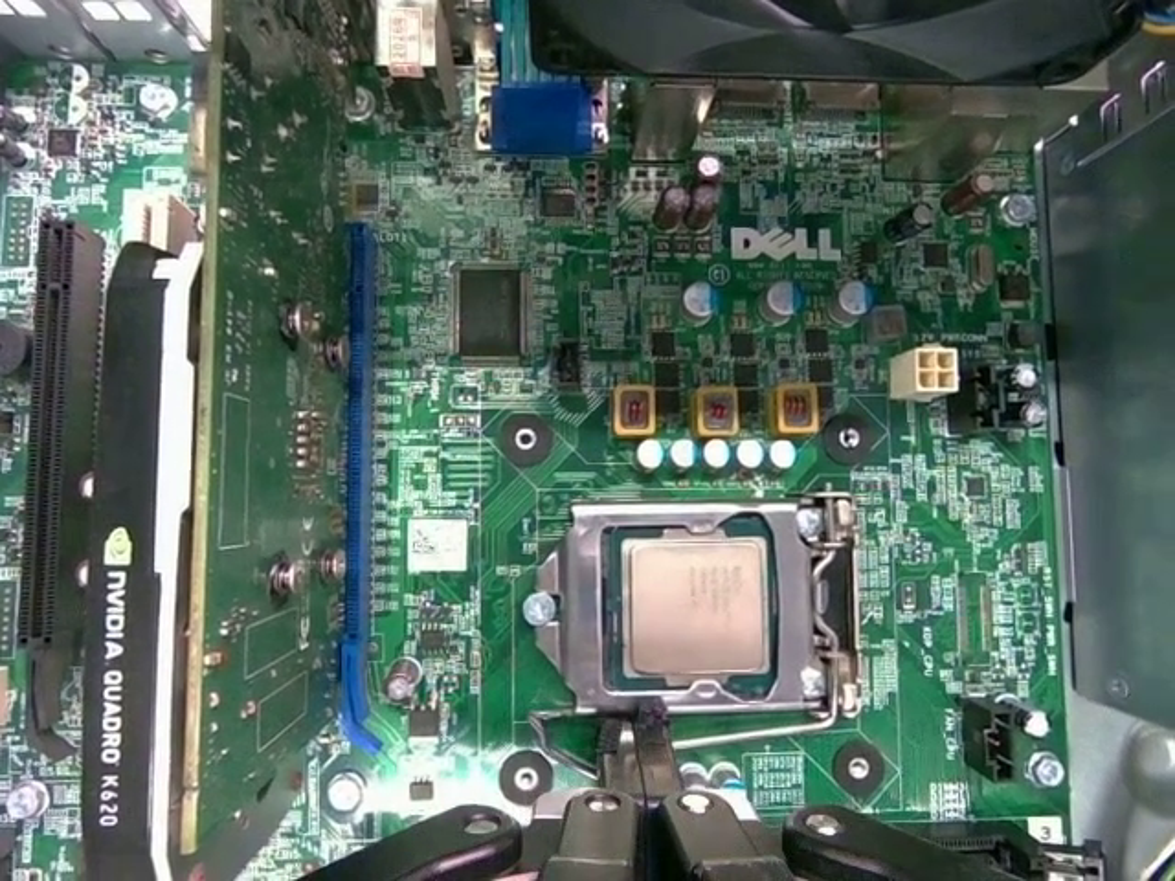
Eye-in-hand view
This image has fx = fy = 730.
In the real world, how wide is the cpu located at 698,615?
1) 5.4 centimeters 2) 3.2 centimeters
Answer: 2
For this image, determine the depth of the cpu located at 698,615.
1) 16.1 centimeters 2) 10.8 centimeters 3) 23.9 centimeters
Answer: 1
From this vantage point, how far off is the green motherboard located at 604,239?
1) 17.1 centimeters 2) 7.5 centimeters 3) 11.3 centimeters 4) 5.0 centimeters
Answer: 1
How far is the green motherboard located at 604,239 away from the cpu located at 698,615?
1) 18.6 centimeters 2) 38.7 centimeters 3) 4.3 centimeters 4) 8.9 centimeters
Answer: 4
